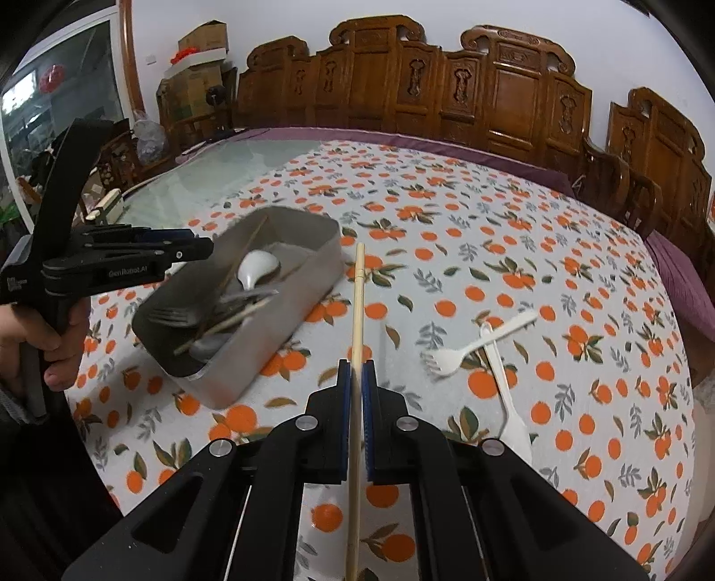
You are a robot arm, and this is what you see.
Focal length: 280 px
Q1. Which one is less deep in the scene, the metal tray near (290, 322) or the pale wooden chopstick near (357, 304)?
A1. pale wooden chopstick

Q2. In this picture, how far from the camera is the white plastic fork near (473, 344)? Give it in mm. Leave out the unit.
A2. 220

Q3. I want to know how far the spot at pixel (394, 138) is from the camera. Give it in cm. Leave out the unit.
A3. 104.6

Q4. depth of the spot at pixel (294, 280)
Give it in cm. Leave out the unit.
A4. 21.9

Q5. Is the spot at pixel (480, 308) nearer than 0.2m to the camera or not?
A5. Nope

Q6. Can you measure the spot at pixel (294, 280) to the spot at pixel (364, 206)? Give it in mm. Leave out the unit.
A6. 223

